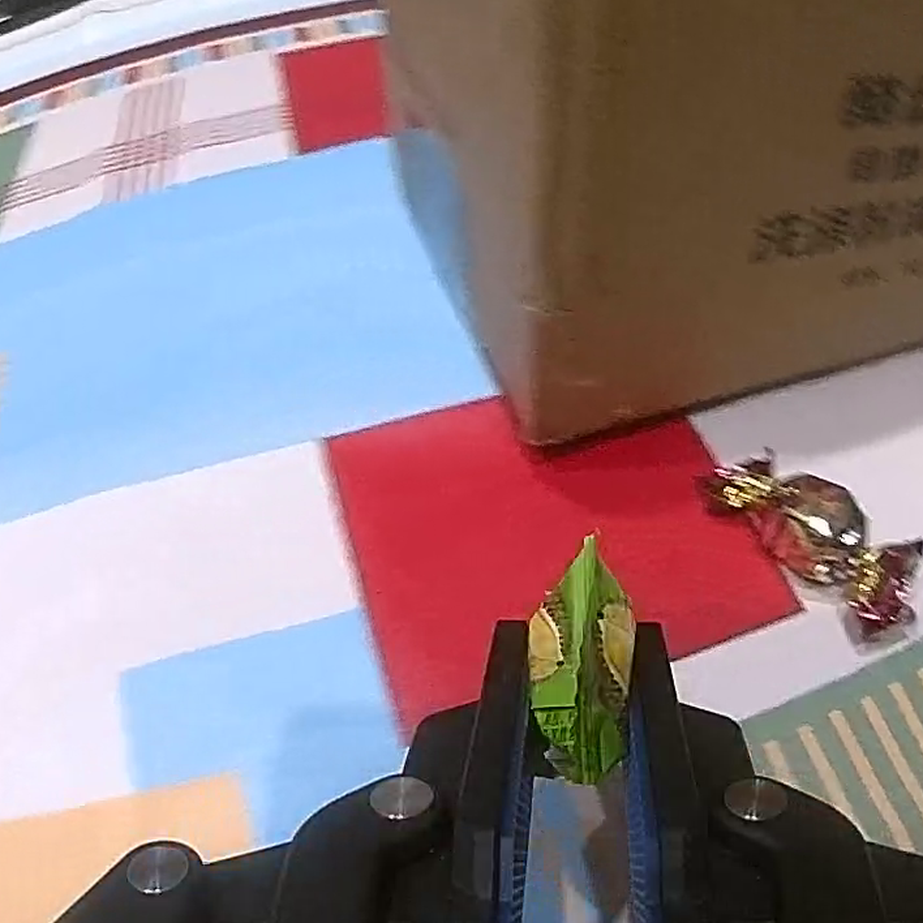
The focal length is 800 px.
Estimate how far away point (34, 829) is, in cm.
13.1
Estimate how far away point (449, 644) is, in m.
0.17
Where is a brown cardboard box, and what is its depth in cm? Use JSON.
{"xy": [755, 89], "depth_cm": 14.0}
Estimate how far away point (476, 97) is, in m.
0.16
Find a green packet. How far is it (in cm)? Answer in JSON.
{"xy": [582, 636], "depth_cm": 10.2}
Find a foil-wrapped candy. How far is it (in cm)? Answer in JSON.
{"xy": [806, 519], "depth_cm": 17.4}
